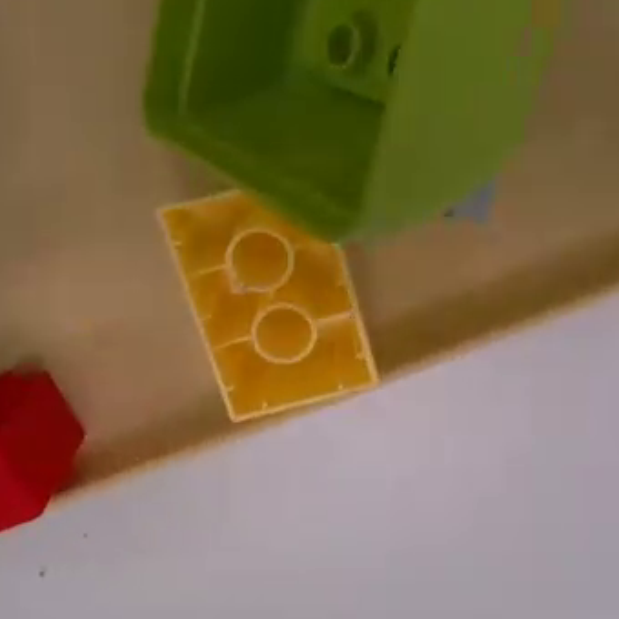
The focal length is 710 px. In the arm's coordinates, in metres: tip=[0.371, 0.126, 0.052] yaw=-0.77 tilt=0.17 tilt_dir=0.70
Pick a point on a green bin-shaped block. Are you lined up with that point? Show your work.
Green bin-shaped block: at (481, 42)
Where the gripper would land: (311, 355)
Offset right in the picture ≈ 0.023 m
Offset up in the picture ≈ 0.063 m
Picture right, in the arm's axes = (cos(yaw), sin(yaw)) = (cos(-0.77), sin(-0.77)) = (0.718, -0.696)
Picture up, in the arm's axes = (-sin(yaw), cos(yaw)) = (0.696, 0.718)
Move = offset right × picture right + offset up × picture up = 0.023 × (0.718, -0.696) + 0.063 × (0.696, 0.718) = (0.060, 0.029) m
Target = tip + move = (0.371, 0.126) + (0.060, 0.029) = (0.431, 0.155) m
Distance to move = √(0.060² + 0.029²) = 0.067 m
Lined up (within 0.02 m)? 0.067 ≥ 0.02, so no
